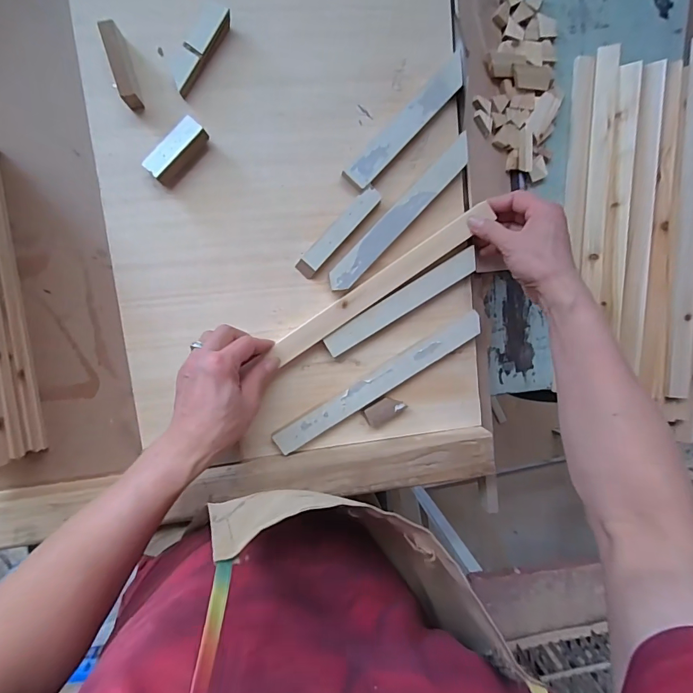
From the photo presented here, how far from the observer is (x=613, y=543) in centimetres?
35.3

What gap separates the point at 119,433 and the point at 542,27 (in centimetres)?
74.6

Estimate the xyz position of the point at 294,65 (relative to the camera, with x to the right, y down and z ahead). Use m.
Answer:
(-0.060, -0.326, 0.475)

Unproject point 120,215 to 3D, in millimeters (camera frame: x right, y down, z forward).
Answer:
(-259, -150, 468)

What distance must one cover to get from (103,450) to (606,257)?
0.694m

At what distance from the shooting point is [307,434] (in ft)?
1.636

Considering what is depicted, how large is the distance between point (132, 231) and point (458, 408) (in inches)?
17.84

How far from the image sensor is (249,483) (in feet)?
1.592

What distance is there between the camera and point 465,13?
50.1 centimetres

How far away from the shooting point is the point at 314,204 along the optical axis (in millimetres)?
486

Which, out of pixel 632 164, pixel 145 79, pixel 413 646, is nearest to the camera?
pixel 413 646

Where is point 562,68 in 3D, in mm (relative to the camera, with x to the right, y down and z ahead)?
(288, -371, 546)

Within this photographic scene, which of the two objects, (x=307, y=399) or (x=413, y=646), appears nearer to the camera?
(x=413, y=646)

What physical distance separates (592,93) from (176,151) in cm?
53.9

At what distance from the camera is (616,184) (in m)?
0.546

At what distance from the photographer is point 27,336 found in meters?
0.472

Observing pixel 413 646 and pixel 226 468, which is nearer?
pixel 413 646

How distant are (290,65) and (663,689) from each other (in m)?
0.624

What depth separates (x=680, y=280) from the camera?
533 mm

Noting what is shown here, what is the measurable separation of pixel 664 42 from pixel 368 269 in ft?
1.751

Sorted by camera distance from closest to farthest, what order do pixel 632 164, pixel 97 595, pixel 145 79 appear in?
1. pixel 97 595
2. pixel 145 79
3. pixel 632 164

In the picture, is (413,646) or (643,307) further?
(643,307)

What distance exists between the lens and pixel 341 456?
1.622 ft
